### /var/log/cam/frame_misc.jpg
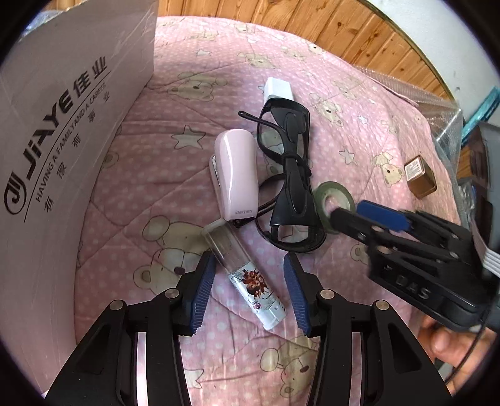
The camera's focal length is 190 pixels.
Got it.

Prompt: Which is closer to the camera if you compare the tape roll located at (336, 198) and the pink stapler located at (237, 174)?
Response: pink stapler

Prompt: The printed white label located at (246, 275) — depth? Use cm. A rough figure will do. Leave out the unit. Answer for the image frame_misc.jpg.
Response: 12

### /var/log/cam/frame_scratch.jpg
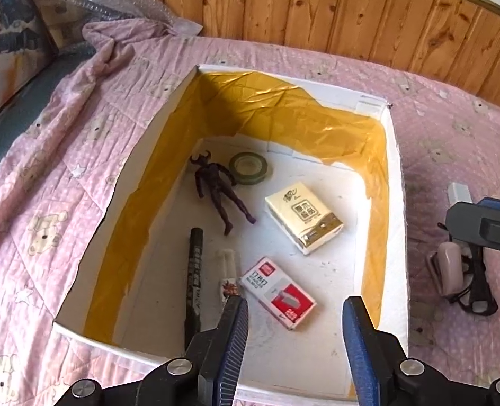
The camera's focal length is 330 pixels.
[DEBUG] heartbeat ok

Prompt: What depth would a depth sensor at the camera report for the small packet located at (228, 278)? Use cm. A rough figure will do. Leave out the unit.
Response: 32

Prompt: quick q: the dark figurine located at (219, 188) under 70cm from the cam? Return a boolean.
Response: true

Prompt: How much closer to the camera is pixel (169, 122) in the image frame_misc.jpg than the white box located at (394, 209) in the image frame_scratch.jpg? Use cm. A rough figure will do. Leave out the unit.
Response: 10

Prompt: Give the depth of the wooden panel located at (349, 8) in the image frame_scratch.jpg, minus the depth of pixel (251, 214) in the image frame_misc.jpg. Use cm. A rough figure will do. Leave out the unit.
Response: 42

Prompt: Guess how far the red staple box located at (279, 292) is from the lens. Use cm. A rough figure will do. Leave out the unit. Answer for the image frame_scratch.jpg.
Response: 30

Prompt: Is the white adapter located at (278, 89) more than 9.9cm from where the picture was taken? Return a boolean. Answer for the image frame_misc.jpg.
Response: true

